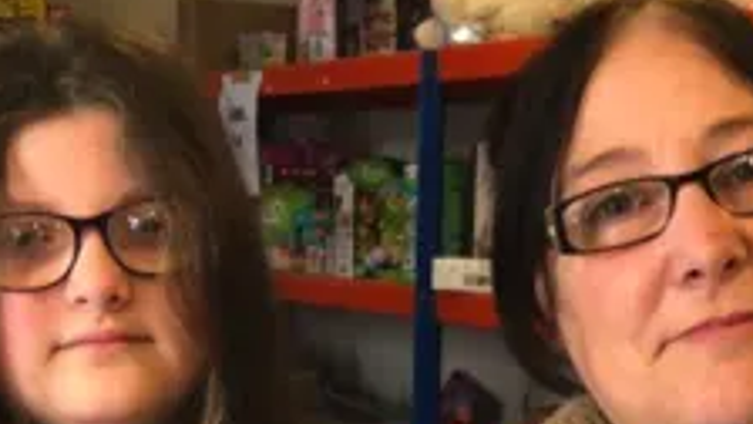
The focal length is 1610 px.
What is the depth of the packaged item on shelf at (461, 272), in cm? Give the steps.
Edges: (431, 272), (491, 275)
True span: about 9.3 cm
Span in pixels = sqrt((491 - 431)^2 + (275 - 272)^2) = 60 px
Depth = focal length * true span / span in pixels = 1610 * 9.3 / 60 = 249.6 cm
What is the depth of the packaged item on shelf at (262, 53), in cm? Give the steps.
Edges: (236, 50), (288, 50)
True span: about 10.7 cm
Span in pixels = 288 - 236 = 52 px
Depth = focal length * true span / span in pixels = 1610 * 10.7 / 52 = 331.3 cm
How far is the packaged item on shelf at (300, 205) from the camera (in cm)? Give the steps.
Edges: (303, 138), (291, 269)
True span: about 24.7 cm
Span in pixels = sqrt((303 - 291)^2 + (269 - 138)^2) = 132 px
Depth = focal length * true span / span in pixels = 1610 * 24.7 / 132 = 301.3 cm
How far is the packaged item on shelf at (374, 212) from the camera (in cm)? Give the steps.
Edges: (374, 156), (374, 278)
True span: about 21.3 cm
Span in pixels = 278 - 156 = 122 px
Depth = focal length * true span / span in pixels = 1610 * 21.3 / 122 = 281.1 cm
